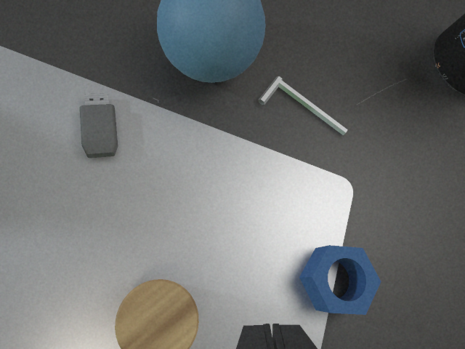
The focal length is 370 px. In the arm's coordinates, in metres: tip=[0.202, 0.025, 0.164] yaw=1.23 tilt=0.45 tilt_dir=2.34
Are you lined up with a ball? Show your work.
Ball: pixel (211, 36)
Spot straight below the gripper: (211, 312)
Offset right in the picture ≈ -0.010 m
Offset up in the picture ≈ 0.148 m
Picture right, in the arm's axes = (cos(yaw), sin(yaw)) = (cos(1.23), sin(1.23)) = (0.334, 0.942)
Picture up, in the arm's axes = (-sin(yaw), cos(yaw)) = (-0.942, 0.334)
Move = offset right × picture right + offset up × picture up = -0.010 × (0.334, 0.942) + 0.148 × (-0.942, 0.334) = (-0.143, 0.040) m
Goal = tip + move = (0.202, 0.025) + (-0.143, 0.040) = (0.059, 0.065) m
Distance to move = √((-0.143)² + 0.040²) = 0.148 m
Lined up (within 0.02 m)? 0.148 ≥ 0.02, so no
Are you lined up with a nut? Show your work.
Nut: pixel (357, 278)
Spot straight below the gripper: (211, 312)
Offset right in the picture ≈ 0.090 m
Offset up in the picture ≈ 0.018 m
Picture right, in the arm's axes = (cos(yaw), sin(yaw)) = (cos(1.23), sin(1.23)) = (0.334, 0.942)
Picture up, in the arm's axes = (-sin(yaw), cos(yaw)) = (-0.942, 0.334)
Move = offset right × picture right + offset up × picture up = 0.090 × (0.334, 0.942) + 0.018 × (-0.942, 0.334) = (0.013, 0.091) m
Goal = tip + move = (0.202, 0.025) + (0.013, 0.091) = (0.215, 0.116) m
Distance to move = √(0.013² + 0.091²) = 0.092 m
Lined up (within 0.02 m)? 0.092 ≥ 0.02, so no
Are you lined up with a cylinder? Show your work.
Cylinder: pixel (157, 317)
Spot straight below the gripper: (211, 312)
Offset right in the picture ≈ -0.032 m
Offset up in the picture ≈ 0.001 m
Picture right, in the arm's axes = (cos(yaw), sin(yaw)) = (cos(1.23), sin(1.23)) = (0.334, 0.942)
Picture up, in the arm's axes = (-sin(yaw), cos(yaw)) = (-0.942, 0.334)
Move = offset right × picture right + offset up × picture up = -0.032 × (0.334, 0.942) + 0.001 × (-0.942, 0.334) = (-0.012, -0.030) m
Goal = tip + move = (0.202, 0.025) + (-0.012, -0.030) = (0.190, -0.005) m
Distance to move = √((-0.012)² + (-0.030)²) = 0.032 m
Lined up (within 0.02 m)? 0.032 ≥ 0.02, so no
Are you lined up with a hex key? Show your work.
Hex key: pixel (301, 100)
Spot straight below the gripper: (211, 312)
Offset right in the picture ≈ 0.064 m
Offset up in the picture ≈ 0.143 m
Picture right, in the arm's axes = (cos(yaw), sin(yaw)) = (cos(1.23), sin(1.23)) = (0.334, 0.942)
Picture up, in the arm's axes = (-sin(yaw), cos(yaw)) = (-0.942, 0.334)
Move = offset right × picture right + offset up × picture up = 0.064 × (0.334, 0.942) + 0.143 × (-0.942, 0.334) = (-0.113, 0.108) m
Goal = tip + move = (0.202, 0.025) + (-0.113, 0.108) = (0.089, 0.133) m
Distance to move = √((-0.113)² + 0.108²) = 0.156 m
Lined up (within 0.02 m)? 0.156 ≥ 0.02, so no
